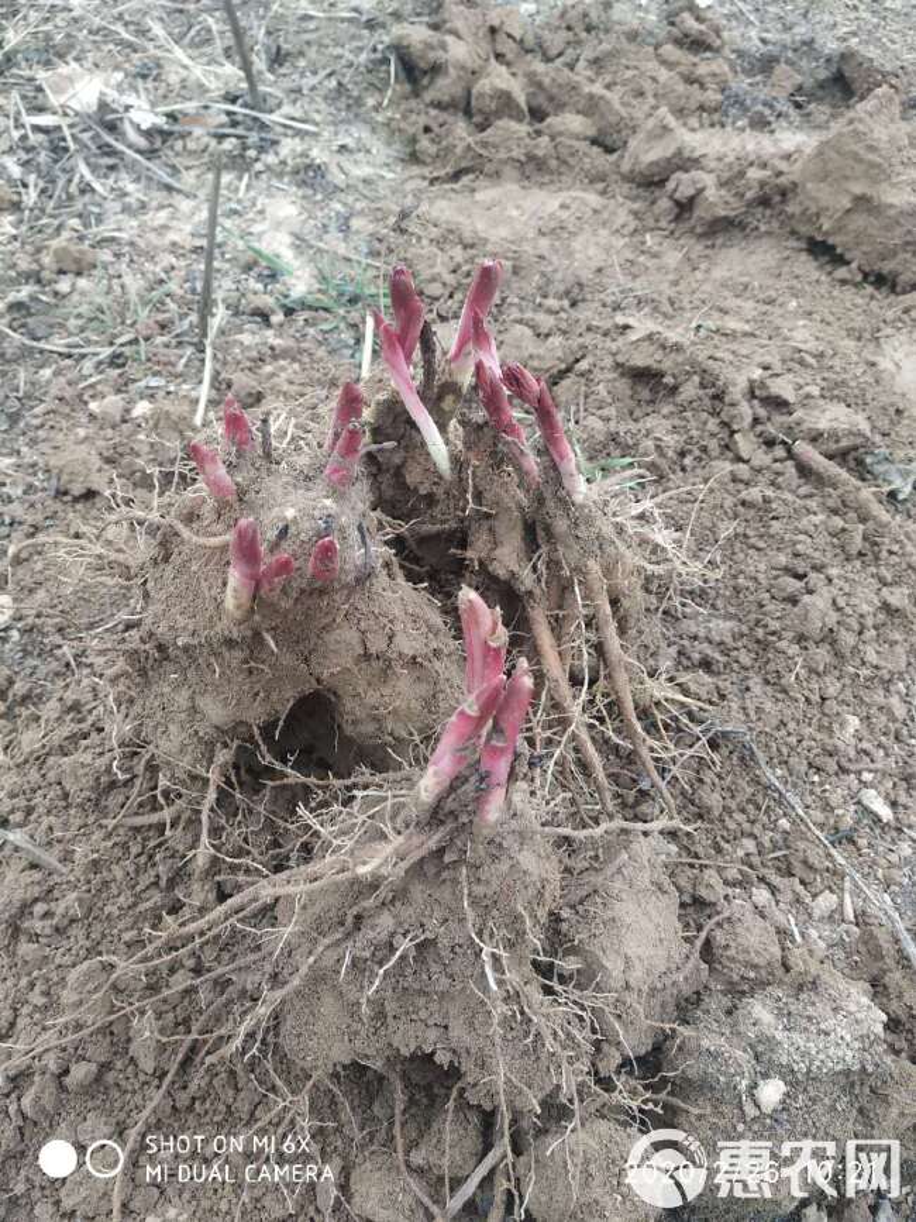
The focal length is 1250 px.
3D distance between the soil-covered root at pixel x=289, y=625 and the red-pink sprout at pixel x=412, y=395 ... 12.9cm
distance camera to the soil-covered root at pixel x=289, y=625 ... 55.6cm
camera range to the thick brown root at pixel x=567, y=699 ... 62.5cm
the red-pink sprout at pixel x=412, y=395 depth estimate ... 59.9cm
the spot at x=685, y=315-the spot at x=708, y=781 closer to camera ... the spot at x=708, y=781
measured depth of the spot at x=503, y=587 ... 64.9cm
